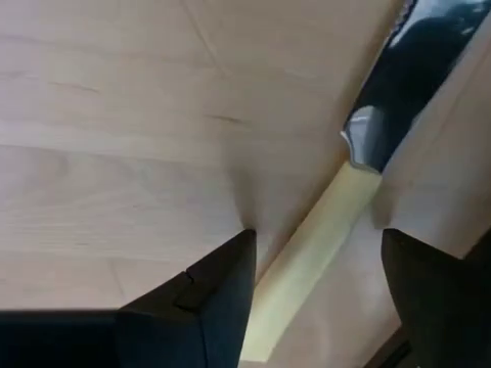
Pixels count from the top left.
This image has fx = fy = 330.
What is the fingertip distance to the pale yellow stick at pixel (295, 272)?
0.6 inches
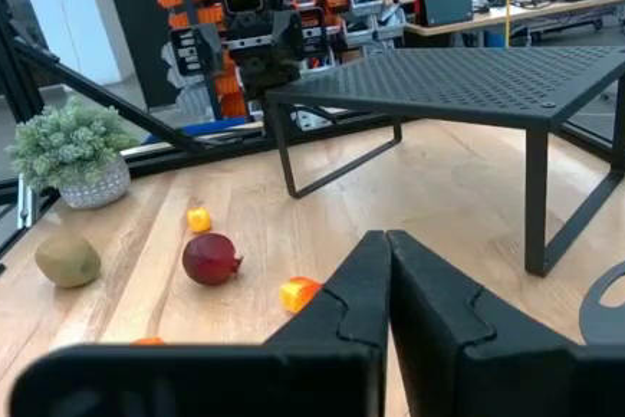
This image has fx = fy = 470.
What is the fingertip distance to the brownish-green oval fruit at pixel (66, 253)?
17.7 inches
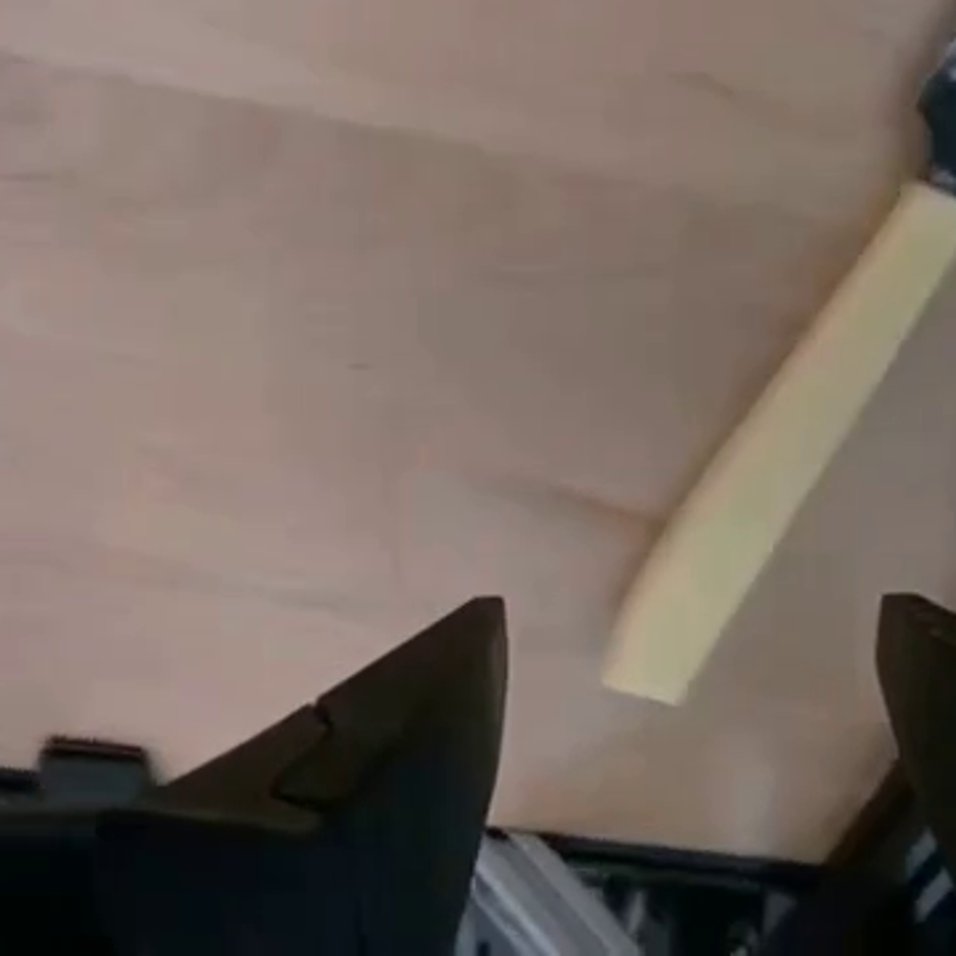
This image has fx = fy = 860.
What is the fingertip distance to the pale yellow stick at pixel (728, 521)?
2.6 inches
